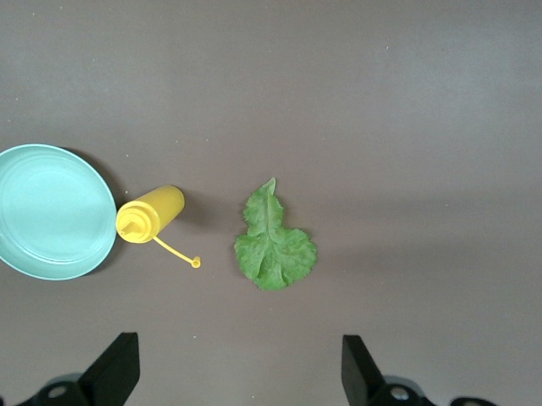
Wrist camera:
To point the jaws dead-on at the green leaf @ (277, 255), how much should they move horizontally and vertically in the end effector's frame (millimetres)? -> Shift 30 mm to the right and 40 mm down.
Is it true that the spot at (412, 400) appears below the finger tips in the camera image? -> Yes.
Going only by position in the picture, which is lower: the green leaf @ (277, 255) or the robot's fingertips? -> In the picture, the robot's fingertips appear lower than the green leaf @ (277, 255).
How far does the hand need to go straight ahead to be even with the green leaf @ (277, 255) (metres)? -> 0.355 m along the approach axis.
